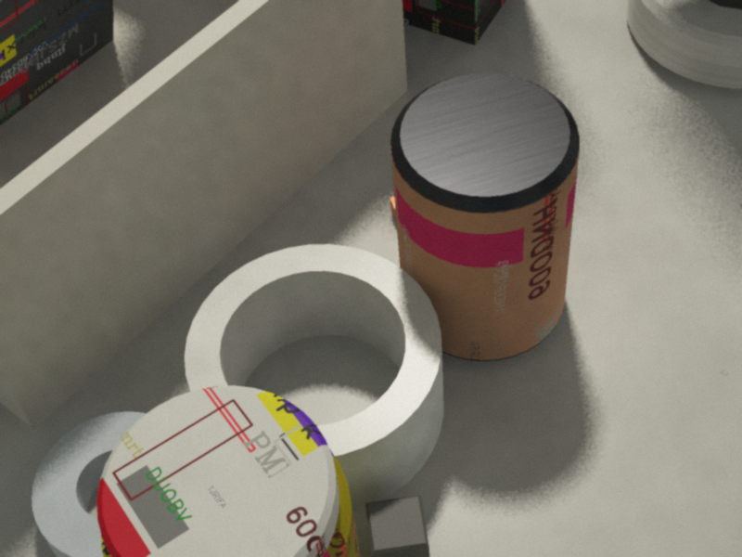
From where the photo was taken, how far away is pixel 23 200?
474 mm

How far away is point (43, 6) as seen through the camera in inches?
24.19

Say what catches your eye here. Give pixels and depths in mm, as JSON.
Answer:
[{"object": "cube", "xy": [398, 527], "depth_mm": 488}]

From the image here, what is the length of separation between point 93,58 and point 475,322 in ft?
0.947

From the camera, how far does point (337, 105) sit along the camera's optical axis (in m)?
0.615

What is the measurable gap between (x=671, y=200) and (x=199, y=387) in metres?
0.251

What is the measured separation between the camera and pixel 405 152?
0.487 meters

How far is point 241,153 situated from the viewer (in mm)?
572

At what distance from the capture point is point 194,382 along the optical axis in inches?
19.82

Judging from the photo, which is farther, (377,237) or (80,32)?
(80,32)

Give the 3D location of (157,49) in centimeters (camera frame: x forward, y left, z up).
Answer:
(69.0, 11.7, 12.5)

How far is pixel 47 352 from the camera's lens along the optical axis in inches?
20.94

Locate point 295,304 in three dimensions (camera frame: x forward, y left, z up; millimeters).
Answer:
(550, 33, -11)

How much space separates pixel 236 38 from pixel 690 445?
0.836ft

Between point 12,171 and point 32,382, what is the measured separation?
151 mm

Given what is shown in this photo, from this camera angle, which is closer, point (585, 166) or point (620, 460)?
point (620, 460)

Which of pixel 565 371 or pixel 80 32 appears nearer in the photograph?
pixel 565 371

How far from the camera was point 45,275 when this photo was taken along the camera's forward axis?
506 mm
